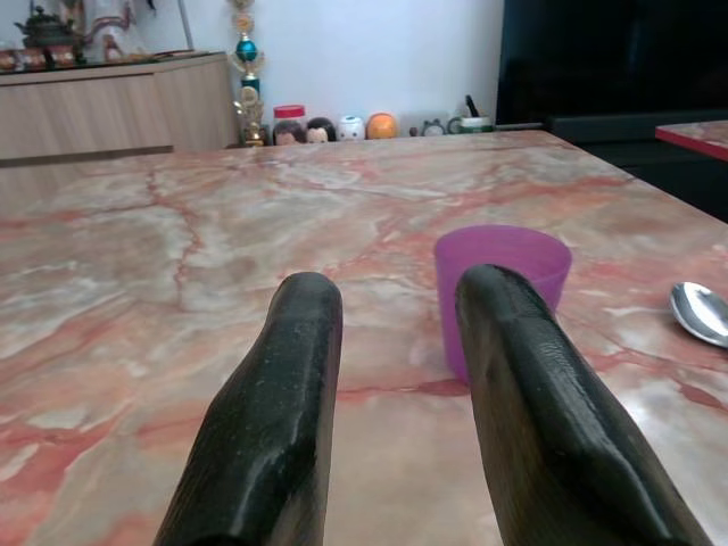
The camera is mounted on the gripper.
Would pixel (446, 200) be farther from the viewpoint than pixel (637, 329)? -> yes
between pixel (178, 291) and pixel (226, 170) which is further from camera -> pixel (226, 170)
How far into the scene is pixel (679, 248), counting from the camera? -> approximately 43.0 centimeters
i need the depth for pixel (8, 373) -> approximately 32.7 centimeters
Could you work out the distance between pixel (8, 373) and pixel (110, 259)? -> approximately 18.6 centimeters
